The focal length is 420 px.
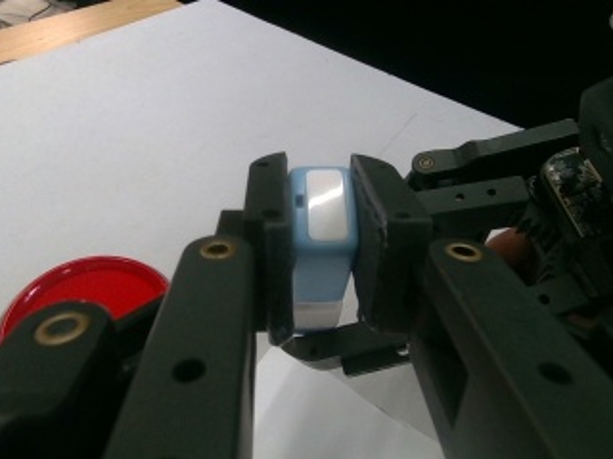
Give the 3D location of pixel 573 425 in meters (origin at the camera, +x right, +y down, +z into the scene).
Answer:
(0.030, 0.022, 0.047)

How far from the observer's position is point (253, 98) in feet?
1.206

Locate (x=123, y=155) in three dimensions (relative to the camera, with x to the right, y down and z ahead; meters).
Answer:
(-0.127, -0.051, 0.282)

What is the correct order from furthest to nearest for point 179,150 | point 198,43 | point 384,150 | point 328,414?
point 198,43 > point 384,150 > point 179,150 > point 328,414

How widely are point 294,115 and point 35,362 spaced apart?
1.084ft

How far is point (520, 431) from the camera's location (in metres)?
0.050

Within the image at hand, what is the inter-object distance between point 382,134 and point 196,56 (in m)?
0.196

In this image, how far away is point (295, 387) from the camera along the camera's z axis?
0.647 feet

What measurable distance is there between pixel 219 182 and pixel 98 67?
176 millimetres

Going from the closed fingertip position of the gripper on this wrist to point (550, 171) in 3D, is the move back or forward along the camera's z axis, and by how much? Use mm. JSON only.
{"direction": "forward", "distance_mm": 25}

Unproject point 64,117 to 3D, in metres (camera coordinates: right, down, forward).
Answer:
(-0.179, -0.083, 0.298)

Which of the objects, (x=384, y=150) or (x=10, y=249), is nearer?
(x=10, y=249)

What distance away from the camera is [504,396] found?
53 millimetres

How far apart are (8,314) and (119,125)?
17.4cm

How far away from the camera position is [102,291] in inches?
7.70

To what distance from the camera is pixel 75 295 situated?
19.1 centimetres

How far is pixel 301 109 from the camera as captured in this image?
1.213ft

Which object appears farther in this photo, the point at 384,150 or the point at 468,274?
the point at 384,150

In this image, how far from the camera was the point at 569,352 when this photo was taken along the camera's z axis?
0.057 m

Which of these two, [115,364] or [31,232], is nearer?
[115,364]

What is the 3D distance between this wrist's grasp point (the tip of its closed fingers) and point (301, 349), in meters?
0.047

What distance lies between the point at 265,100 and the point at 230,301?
0.329 metres

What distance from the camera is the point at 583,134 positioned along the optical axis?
4.67 inches

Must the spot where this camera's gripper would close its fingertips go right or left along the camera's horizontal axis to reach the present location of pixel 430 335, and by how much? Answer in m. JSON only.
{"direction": "right", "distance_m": 0.024}

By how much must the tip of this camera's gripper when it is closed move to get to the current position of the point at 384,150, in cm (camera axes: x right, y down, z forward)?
(6.4, -6.2, 24.2)

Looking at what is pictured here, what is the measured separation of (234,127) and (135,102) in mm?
83

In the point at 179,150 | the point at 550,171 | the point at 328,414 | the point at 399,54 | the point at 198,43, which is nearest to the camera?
the point at 550,171
